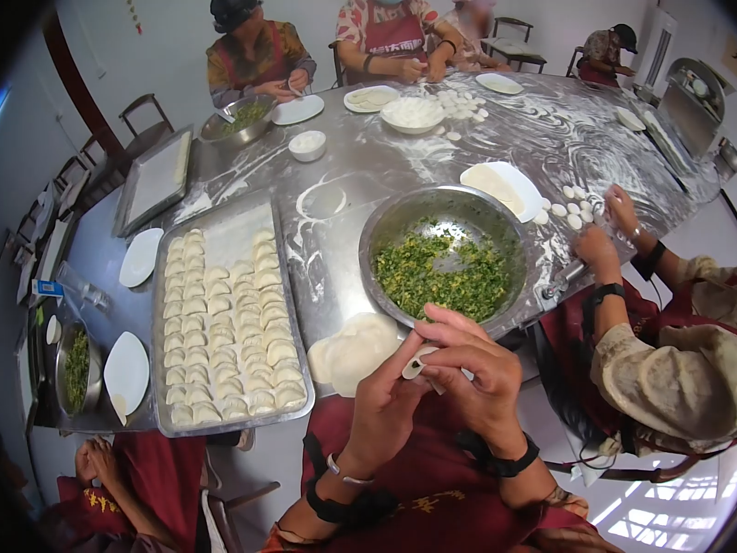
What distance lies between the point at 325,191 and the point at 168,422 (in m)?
0.609

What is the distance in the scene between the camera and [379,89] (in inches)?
33.51

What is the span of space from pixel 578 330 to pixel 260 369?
0.640 m

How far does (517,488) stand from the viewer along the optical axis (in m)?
0.224

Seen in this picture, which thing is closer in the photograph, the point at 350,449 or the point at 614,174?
the point at 350,449

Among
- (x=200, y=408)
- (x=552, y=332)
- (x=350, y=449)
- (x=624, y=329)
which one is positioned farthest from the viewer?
(x=552, y=332)

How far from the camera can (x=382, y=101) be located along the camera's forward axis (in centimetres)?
79.7

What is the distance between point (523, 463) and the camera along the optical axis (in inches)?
8.87

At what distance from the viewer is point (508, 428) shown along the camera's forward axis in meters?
0.216

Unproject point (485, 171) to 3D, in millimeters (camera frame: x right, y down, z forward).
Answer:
(271, -245, 590)

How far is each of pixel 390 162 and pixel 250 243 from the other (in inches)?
15.11

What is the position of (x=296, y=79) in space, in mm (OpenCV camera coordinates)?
(-268, -703, 815)

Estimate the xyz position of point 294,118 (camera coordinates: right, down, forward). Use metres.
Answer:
(-0.256, -0.528, 0.822)

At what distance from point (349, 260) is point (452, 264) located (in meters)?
0.193

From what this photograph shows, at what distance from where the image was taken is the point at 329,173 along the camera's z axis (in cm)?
67.1

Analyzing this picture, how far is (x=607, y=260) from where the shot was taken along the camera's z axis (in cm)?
35.3

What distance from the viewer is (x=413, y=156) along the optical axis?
0.664 metres

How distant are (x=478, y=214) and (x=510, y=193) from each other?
140 millimetres

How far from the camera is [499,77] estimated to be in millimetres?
861

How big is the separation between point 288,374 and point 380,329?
169 mm

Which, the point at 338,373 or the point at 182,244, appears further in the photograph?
the point at 182,244

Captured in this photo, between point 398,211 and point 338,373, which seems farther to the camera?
point 398,211

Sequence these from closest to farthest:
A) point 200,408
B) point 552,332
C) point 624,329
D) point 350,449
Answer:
point 350,449
point 624,329
point 200,408
point 552,332
